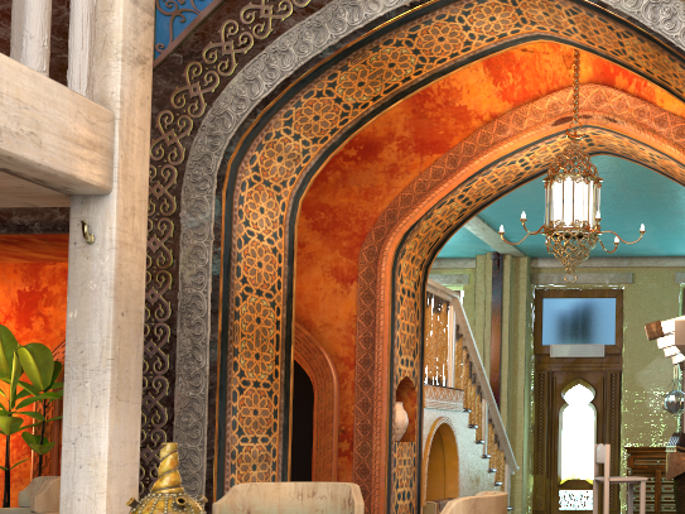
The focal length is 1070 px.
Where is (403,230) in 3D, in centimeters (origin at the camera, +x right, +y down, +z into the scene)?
(54, -26, 1074)

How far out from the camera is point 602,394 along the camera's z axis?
57.9ft

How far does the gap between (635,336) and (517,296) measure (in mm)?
2047

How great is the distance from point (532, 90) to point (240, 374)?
4169mm

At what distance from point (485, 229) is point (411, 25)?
827cm

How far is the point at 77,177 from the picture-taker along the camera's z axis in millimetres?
5362

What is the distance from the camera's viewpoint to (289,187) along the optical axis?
8.65 m

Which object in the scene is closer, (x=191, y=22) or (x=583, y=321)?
(x=191, y=22)

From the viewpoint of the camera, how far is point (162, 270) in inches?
310

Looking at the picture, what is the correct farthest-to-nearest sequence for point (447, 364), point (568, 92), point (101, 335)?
1. point (447, 364)
2. point (568, 92)
3. point (101, 335)

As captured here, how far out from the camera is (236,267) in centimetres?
796

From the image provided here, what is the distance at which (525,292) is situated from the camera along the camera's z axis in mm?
17846

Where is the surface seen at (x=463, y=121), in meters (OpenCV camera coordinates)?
(1.10, -1.30, 10.73)

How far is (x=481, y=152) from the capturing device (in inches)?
418

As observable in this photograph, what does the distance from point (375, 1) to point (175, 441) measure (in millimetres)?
3084

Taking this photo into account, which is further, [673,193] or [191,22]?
[673,193]

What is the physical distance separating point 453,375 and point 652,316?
226 inches

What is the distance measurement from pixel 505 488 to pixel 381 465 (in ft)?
18.1

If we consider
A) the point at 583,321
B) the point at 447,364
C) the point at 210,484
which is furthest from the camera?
the point at 583,321

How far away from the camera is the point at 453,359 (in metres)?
13.0

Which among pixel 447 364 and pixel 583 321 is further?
pixel 583 321

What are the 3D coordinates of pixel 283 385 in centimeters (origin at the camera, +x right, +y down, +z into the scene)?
(-42, 96, 853)

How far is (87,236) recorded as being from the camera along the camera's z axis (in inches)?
218
